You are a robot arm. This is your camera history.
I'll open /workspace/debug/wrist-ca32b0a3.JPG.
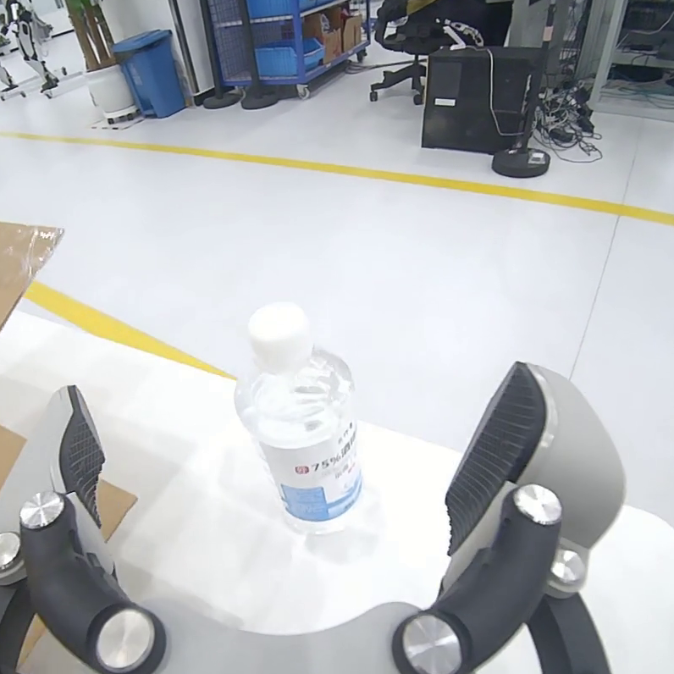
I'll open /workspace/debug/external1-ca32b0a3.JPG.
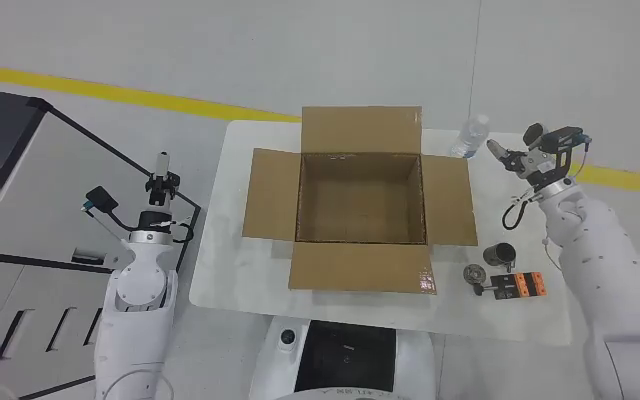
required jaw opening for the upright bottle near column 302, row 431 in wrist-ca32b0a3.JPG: 5.9 cm
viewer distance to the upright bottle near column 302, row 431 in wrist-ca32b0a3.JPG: 21.5 cm
